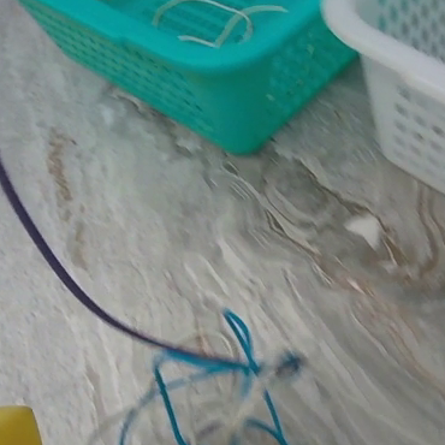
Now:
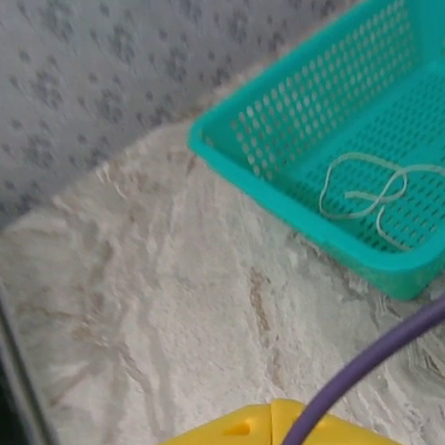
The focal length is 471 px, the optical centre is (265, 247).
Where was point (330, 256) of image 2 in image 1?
[154, 111]
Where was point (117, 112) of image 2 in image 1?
out of view
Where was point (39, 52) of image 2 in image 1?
out of view
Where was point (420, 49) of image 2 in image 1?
out of view
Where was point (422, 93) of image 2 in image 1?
out of view
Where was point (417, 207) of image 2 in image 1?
hidden
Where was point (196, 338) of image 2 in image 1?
out of view
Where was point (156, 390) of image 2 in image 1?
out of view
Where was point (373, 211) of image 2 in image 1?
hidden
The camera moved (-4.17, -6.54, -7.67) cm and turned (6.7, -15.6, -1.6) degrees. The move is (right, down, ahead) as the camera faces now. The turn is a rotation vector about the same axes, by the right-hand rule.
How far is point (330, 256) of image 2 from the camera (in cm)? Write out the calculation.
Match in image 1: (154, 111)
Lens distortion: small
With the camera's turn undone = (154, 111) rotated by (-6.7, 15.6, 1.6) degrees = (288, 171)
Shift in y = 171 - 256 = -85 px
Pixels from centre = 171 - 247 = -76 px
Depth = (focal length * move down - pixels from centre * move ahead) / shift = (471 * (-6.54) - (-76) * (-7.67)) / (-85) = (-3080.34 - 582.92) / (-85) = -3663.26 / (-85) = 43.1 cm
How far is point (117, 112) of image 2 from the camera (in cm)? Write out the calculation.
Match in image 1: out of view, so can't triangulate
Estimated depth ≈ 67.3 cm
